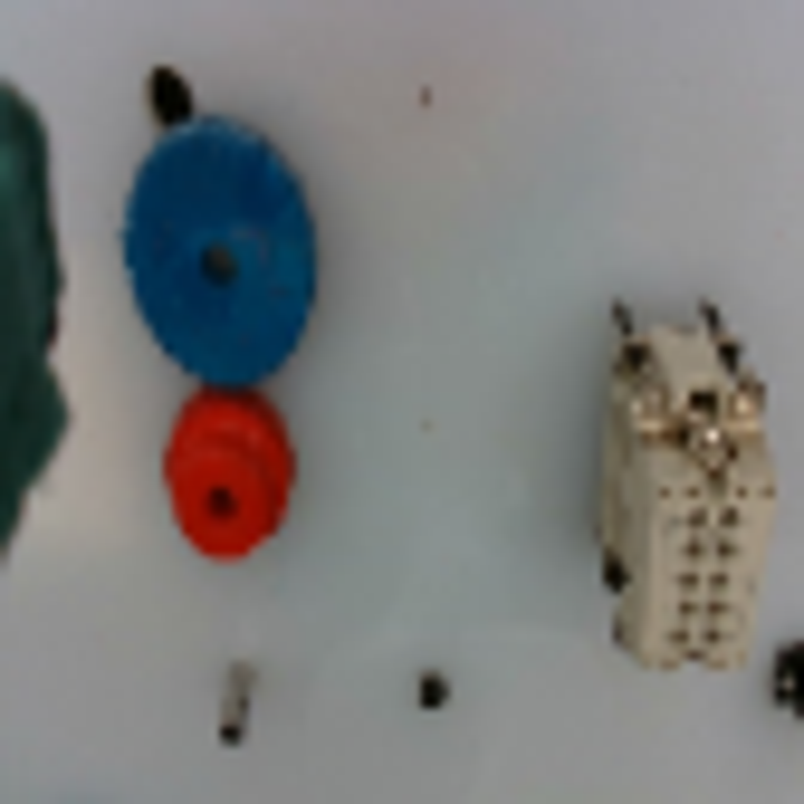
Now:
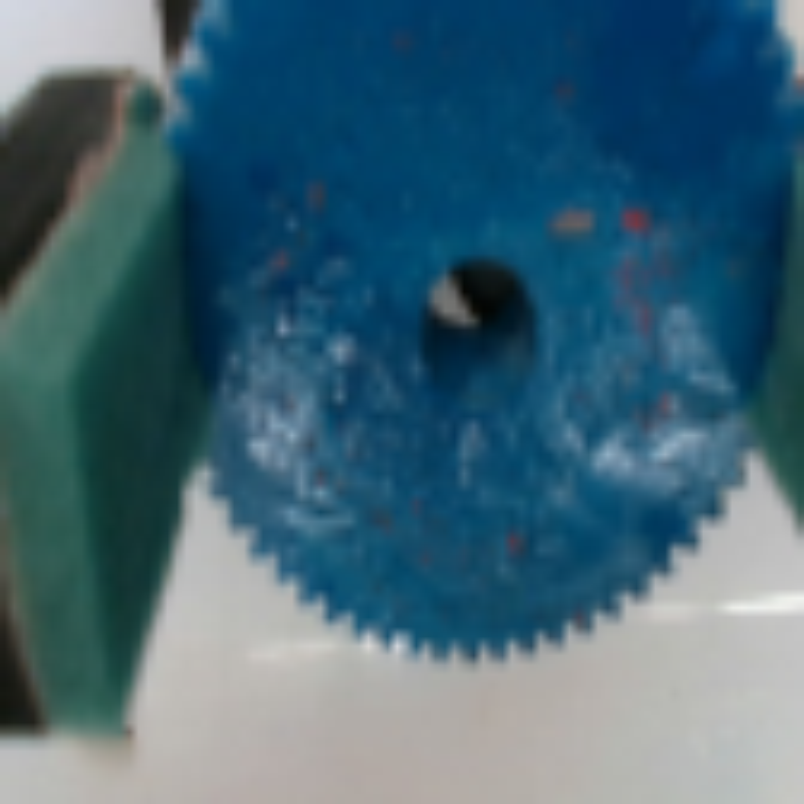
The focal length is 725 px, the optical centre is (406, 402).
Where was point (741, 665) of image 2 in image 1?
out of view
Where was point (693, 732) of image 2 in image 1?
out of view
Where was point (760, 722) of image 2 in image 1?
out of view
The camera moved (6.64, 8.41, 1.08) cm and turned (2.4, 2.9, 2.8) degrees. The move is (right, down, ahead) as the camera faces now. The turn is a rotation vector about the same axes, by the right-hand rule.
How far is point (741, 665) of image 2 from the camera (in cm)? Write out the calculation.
Same point in image 1: out of view, so can't triangulate
Depth by eye ≈ 38.6 cm
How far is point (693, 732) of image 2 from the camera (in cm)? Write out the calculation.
Same point in image 1: out of view, so can't triangulate
Depth by eye ≈ 39.3 cm
